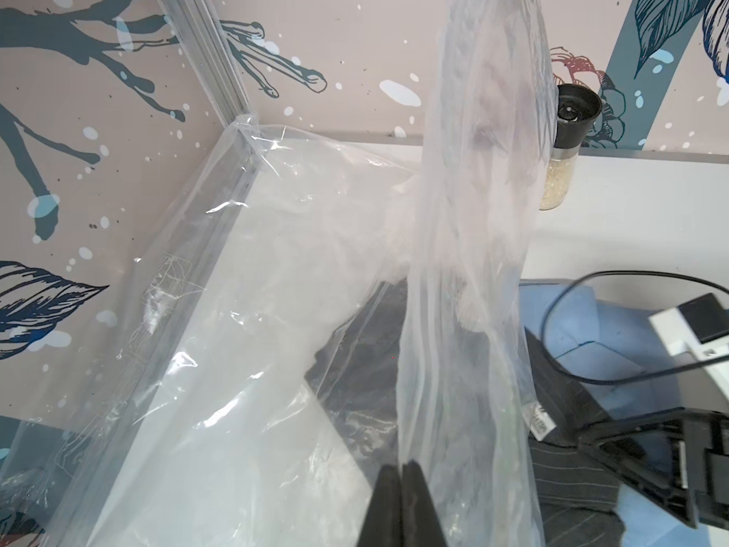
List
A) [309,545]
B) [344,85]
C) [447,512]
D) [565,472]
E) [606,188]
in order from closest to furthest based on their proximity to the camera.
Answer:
1. [447,512]
2. [565,472]
3. [309,545]
4. [606,188]
5. [344,85]

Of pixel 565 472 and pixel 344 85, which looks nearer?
pixel 565 472

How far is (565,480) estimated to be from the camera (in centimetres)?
28.5

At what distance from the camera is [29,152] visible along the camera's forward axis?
0.364 metres

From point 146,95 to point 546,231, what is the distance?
0.524 metres

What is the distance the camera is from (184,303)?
1.522 ft

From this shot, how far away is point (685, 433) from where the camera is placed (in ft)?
0.734

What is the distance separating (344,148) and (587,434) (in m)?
0.470

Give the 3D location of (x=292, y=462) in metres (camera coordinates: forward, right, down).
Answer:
(0.352, -0.067, 0.168)

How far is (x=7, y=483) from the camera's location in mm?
373

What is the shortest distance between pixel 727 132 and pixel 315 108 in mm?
609

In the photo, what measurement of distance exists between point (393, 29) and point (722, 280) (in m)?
0.490

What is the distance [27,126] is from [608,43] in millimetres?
640

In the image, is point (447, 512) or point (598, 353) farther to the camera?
point (598, 353)

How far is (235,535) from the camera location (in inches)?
13.01

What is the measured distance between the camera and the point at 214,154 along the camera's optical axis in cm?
59.0

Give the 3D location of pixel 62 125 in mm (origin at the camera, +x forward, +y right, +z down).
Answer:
(388, -298, -138)

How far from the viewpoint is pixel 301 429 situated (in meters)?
0.366

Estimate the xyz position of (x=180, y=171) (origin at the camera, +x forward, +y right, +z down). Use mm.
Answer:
(539, -257, -136)

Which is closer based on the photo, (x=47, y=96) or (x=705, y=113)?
(x=47, y=96)

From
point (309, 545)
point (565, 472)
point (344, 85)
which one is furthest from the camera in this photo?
point (344, 85)

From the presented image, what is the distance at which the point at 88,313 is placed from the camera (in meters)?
0.432

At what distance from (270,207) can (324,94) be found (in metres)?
0.192
